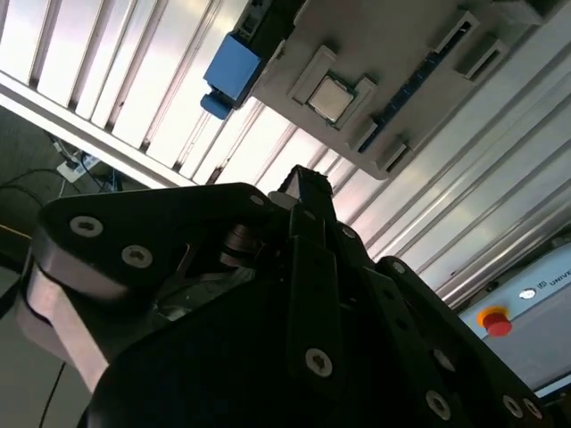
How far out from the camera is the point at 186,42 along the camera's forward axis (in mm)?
325

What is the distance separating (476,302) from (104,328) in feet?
1.529

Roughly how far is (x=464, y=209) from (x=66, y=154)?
134.3 cm

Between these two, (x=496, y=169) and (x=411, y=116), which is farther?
(x=496, y=169)

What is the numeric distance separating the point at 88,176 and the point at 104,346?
4.720 feet

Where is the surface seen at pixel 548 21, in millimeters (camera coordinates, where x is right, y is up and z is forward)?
(206, 149, 273)

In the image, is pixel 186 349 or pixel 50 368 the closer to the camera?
pixel 186 349

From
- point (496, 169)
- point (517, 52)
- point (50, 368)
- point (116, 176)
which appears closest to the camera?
point (517, 52)

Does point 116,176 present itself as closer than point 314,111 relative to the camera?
No

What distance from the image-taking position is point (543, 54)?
0.316 m

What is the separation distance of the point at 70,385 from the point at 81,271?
172.8cm

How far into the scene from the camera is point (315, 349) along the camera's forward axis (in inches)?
2.63

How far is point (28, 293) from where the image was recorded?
77 mm

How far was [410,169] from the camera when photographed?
1.248ft

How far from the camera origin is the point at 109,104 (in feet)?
1.178

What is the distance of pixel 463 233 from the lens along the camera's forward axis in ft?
1.374

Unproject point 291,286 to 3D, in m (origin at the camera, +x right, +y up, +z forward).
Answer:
(0.002, -0.017, 0.080)

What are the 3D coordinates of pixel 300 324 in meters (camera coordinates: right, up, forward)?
(0.003, -0.022, 0.071)

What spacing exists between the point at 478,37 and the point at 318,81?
14.2cm

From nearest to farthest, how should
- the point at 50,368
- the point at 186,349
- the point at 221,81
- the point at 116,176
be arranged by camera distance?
the point at 186,349 → the point at 221,81 → the point at 116,176 → the point at 50,368

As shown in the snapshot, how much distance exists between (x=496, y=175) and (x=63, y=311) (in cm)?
41.6

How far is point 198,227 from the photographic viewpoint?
94mm

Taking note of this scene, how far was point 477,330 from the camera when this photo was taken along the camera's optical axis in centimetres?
44.2
